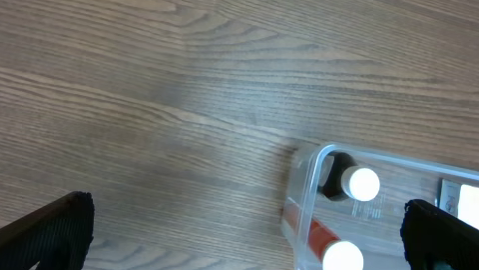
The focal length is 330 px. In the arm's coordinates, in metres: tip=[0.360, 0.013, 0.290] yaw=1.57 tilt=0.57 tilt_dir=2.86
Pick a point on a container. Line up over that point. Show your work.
Container: at (363, 221)
Going straight down, the gripper lands at: (201, 146)
Gap right in the picture ≈ 0.206 m
Gap up in the picture ≈ -0.095 m
Picture right, in the arm's axes = (cos(yaw), sin(yaw)) = (cos(1.57), sin(1.57)) = (0.001, 1.000)
Picture up, in the arm's axes = (-sin(yaw), cos(yaw)) = (-1.000, 0.001)
Move = gap right * picture right + gap up * picture up = 0.206 * (0.001, 1.000) + (-0.095) * (-1.000, 0.001) = (0.095, 0.206) m
Target = tip + move = (0.360, 0.013) + (0.095, 0.206) = (0.455, 0.219) m
Distance to move = sqrt(0.095^2 + 0.206^2) = 0.227 m
Lined up before the move (within 0.02 m)? 0.227 >= 0.02, so no
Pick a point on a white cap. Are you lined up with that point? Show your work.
White cap: at (359, 179)
Going straight down, the gripper lands at: (201, 146)
Gap right in the picture ≈ 0.138 m
Gap up in the picture ≈ -0.023 m
Picture right, in the arm's axes = (cos(yaw), sin(yaw)) = (cos(1.57), sin(1.57)) = (0.001, 1.000)
Picture up, in the arm's axes = (-sin(yaw), cos(yaw)) = (-1.000, 0.001)
Move = gap right * picture right + gap up * picture up = 0.138 * (0.001, 1.000) + (-0.023) * (-1.000, 0.001) = (0.023, 0.138) m
Target = tip + move = (0.360, 0.013) + (0.023, 0.138) = (0.383, 0.151) m
Distance to move = sqrt(0.023^2 + 0.138^2) = 0.140 m
Lined up (within 0.02 m)? 0.140 >= 0.02, so no
